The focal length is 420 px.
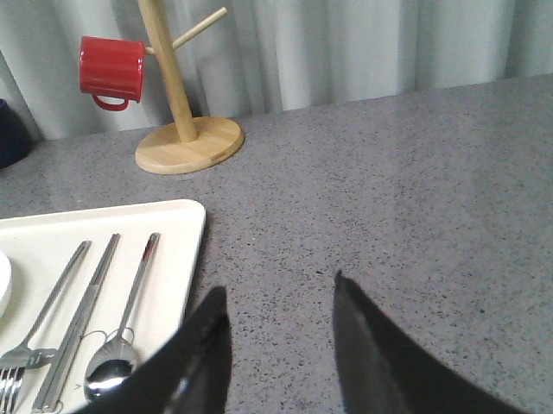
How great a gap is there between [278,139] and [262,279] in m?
0.260

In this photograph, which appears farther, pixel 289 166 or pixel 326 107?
pixel 326 107

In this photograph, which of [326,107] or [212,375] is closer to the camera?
[212,375]

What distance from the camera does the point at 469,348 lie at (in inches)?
11.42

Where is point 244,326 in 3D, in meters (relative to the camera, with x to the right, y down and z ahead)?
(-0.022, 0.100, 0.331)

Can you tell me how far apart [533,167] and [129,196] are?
17.68 inches

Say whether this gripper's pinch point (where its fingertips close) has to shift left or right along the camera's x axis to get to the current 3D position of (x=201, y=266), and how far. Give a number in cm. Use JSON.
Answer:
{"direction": "left", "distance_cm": 7.0}

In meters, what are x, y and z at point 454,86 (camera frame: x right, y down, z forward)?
(0.272, -0.166, 0.643)

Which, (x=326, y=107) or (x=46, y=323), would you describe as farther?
(x=326, y=107)

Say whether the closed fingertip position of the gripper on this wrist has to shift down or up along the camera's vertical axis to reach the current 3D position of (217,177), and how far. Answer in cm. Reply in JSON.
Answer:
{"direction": "up", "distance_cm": 5.6}

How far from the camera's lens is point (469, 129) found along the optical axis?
53.2 cm

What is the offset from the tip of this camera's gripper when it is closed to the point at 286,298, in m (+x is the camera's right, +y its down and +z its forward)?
(0.007, 0.051, 0.231)

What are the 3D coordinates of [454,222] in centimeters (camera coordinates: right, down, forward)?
(16.7, 2.4, 39.5)

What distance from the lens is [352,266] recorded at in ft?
1.204

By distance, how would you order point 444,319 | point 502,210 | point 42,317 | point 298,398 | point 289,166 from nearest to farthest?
point 298,398, point 444,319, point 42,317, point 502,210, point 289,166

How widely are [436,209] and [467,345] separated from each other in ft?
0.505

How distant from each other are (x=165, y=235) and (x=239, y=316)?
0.456 ft

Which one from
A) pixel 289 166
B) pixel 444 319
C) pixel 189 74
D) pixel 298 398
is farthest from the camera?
pixel 189 74

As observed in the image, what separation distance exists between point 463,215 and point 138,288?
30.6 centimetres

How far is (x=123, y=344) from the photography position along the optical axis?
31.8cm

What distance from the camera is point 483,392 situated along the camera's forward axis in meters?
0.065

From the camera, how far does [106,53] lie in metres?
0.474

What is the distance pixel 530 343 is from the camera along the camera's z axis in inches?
11.30

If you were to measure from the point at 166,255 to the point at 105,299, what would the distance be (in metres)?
0.065

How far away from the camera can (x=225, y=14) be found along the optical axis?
522 millimetres

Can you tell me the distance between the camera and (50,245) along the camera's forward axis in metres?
0.446

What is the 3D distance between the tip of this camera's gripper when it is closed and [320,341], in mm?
209
